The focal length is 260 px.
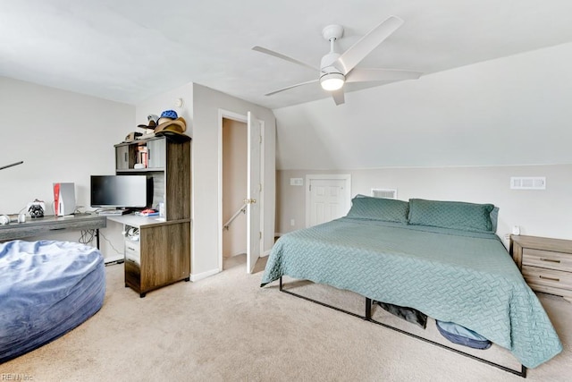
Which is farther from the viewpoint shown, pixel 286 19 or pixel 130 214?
pixel 130 214

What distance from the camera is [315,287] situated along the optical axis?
2.92 meters

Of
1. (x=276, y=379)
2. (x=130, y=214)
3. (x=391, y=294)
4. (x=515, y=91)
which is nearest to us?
(x=276, y=379)

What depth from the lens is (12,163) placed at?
9.80 feet

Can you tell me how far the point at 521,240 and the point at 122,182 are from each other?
16.0ft

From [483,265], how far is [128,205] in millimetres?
3826

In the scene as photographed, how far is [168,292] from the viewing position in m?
2.78

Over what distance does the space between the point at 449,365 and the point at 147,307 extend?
252 centimetres

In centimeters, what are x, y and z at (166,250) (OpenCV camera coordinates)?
(-132, 65, 287)

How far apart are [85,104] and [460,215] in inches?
198

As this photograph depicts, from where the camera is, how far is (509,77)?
251cm

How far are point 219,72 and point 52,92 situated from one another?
7.36 feet

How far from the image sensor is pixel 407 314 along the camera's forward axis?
89.5 inches

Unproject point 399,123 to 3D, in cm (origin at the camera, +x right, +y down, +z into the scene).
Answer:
(149, -89, 340)

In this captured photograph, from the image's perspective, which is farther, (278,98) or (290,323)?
(278,98)

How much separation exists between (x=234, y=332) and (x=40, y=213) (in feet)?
9.18

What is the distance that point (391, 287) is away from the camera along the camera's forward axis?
2.07 m

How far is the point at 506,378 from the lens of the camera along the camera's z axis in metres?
1.62

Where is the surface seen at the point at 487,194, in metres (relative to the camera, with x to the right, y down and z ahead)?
(2.57, 0.05, 3.30)

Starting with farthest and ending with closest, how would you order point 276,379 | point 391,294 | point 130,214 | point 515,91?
point 130,214, point 515,91, point 391,294, point 276,379

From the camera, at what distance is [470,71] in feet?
8.52

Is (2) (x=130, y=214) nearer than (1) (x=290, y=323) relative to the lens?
No

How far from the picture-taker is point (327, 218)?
15.3 ft
